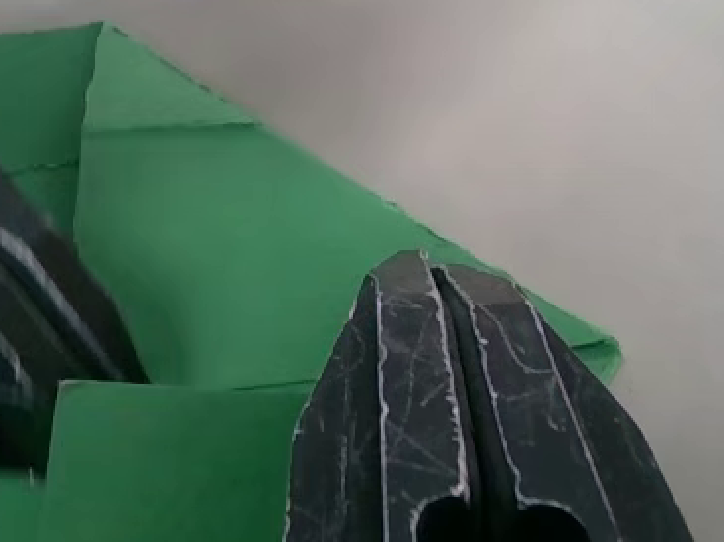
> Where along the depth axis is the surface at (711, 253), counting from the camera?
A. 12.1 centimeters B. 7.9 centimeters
A
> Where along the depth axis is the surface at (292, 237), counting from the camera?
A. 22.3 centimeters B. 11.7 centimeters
B
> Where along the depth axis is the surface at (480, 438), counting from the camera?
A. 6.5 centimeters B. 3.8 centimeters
A
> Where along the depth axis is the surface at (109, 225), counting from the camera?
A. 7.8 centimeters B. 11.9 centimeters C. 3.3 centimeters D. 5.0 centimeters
B
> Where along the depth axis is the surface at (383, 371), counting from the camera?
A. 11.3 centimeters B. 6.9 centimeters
B
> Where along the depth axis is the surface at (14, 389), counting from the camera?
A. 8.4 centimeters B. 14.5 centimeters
A
